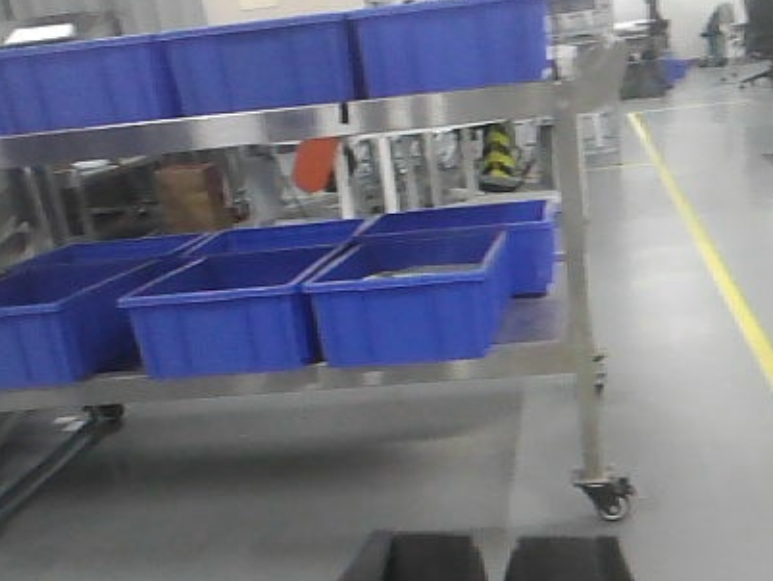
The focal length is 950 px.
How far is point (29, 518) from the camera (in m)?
2.302
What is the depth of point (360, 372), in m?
1.838
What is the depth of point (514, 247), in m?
2.159
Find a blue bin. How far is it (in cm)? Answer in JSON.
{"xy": [439, 45], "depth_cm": 170.1}
